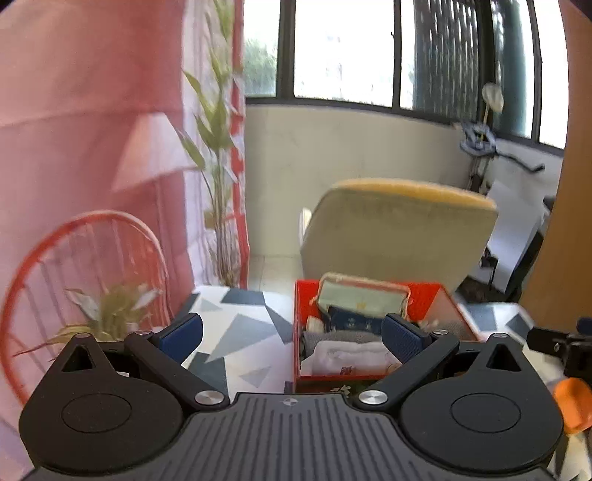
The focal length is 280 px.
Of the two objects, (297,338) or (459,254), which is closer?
(297,338)

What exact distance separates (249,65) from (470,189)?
5.174ft

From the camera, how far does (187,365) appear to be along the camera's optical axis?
457 millimetres

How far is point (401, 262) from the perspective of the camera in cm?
57.9

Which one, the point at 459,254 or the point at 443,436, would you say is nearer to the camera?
the point at 443,436

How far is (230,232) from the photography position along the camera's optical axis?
86.7 cm

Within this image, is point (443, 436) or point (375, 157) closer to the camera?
point (443, 436)

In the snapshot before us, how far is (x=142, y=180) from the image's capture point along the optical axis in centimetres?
42.9

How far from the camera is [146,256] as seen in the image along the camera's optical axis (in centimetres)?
46.8

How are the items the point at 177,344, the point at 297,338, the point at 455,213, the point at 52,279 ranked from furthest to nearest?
the point at 455,213, the point at 297,338, the point at 52,279, the point at 177,344

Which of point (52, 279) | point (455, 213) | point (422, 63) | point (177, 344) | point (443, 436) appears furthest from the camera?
point (422, 63)

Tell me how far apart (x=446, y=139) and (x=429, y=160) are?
20.2 centimetres

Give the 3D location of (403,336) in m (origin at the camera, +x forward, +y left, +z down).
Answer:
(0.114, -0.049, 0.043)

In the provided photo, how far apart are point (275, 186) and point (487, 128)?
1420 millimetres

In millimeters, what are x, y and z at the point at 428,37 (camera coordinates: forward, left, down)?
(1423, -949, -1460)

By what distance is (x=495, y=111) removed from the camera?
4.646 ft

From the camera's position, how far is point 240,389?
1.391 ft

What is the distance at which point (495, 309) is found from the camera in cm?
63.1

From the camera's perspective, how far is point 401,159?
65.42 inches

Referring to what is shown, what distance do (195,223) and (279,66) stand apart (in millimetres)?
1393

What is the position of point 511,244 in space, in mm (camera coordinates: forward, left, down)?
(1107, -1103, 8)

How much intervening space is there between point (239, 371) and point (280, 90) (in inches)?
65.32

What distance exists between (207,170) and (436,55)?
1868mm
